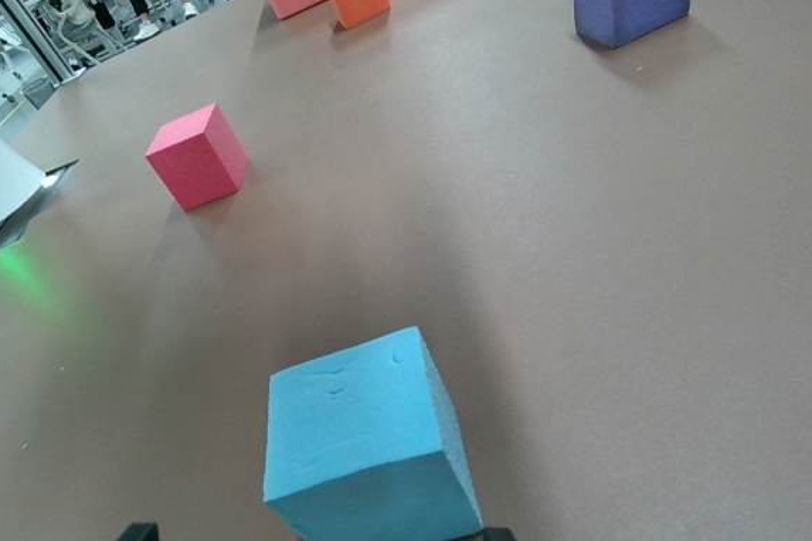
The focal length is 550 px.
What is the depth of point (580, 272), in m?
0.278
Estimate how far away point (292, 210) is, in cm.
42.6
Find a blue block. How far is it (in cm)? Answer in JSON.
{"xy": [611, 21], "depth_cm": 39.5}
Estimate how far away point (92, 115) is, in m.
0.857
